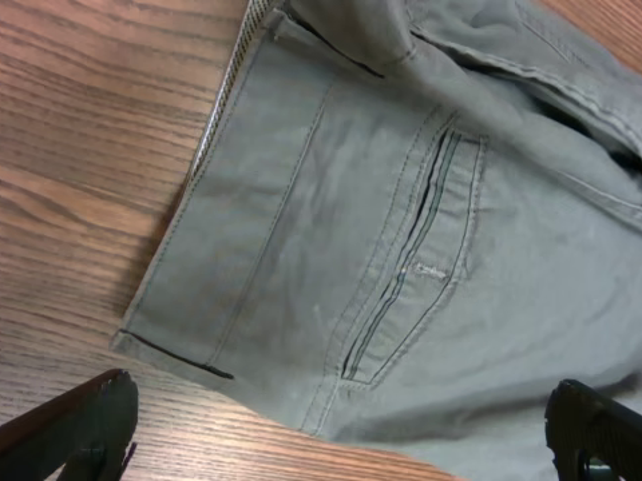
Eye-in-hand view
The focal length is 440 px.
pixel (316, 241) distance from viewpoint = 21.6 cm
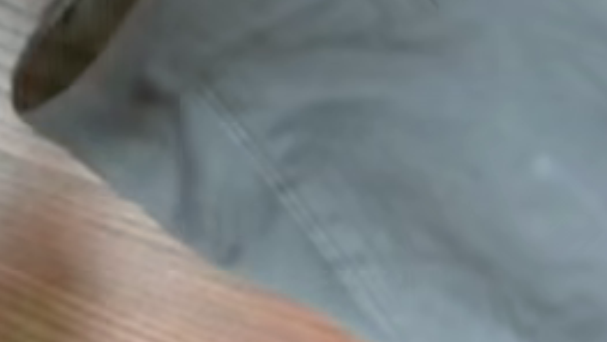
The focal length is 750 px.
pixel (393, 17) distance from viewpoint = 22.6 cm
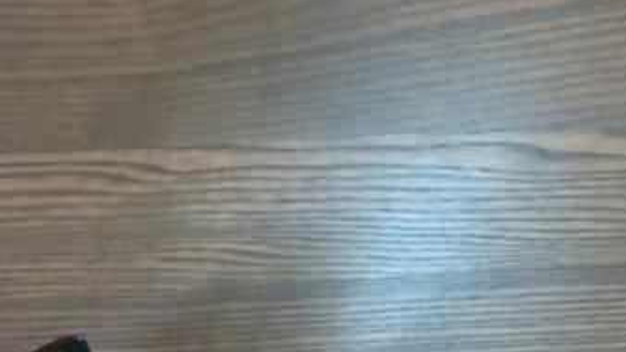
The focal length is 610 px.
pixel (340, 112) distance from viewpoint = 32.3 cm
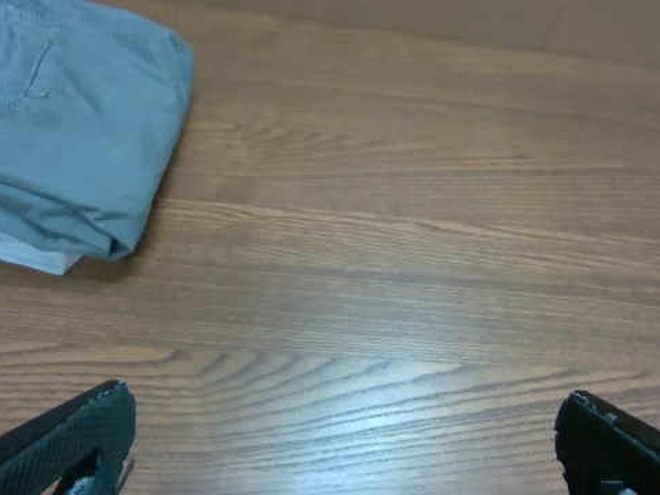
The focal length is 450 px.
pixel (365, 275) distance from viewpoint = 44.2 cm
